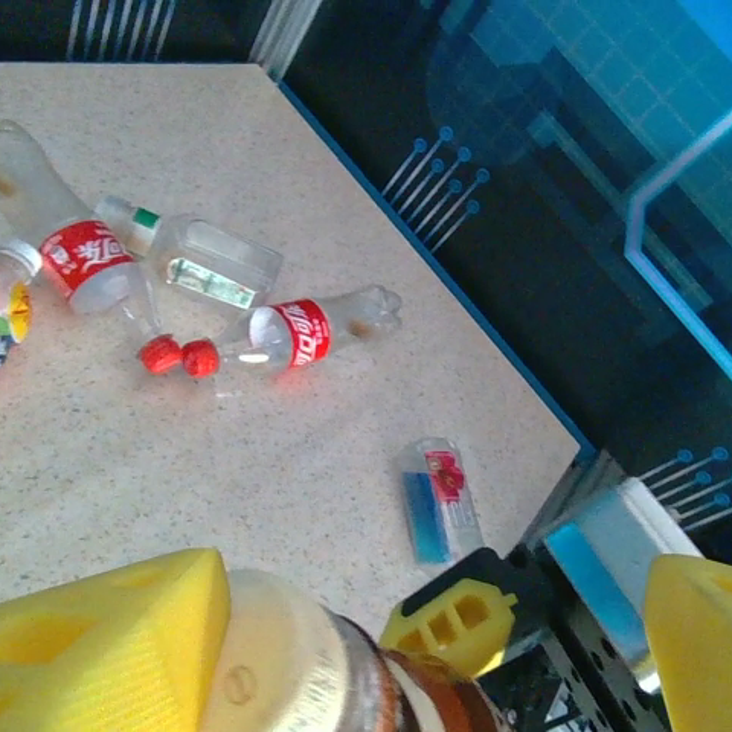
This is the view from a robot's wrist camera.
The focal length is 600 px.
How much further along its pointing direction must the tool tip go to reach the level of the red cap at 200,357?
roughly 36.3 centimetres
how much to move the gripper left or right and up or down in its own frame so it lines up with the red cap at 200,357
left: 19.2 centimetres, down: 14.2 centimetres
